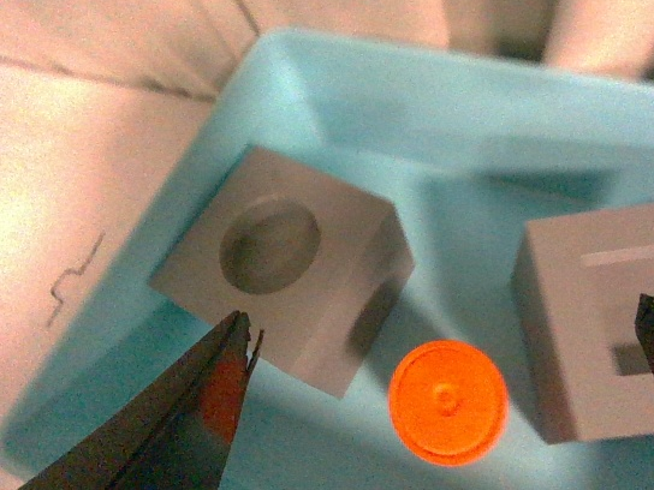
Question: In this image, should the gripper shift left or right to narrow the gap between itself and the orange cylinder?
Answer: Right.

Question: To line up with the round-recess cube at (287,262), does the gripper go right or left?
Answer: Left.

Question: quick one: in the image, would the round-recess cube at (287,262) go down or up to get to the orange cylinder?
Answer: Down.

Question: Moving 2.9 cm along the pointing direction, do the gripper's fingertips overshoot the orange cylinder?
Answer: No.

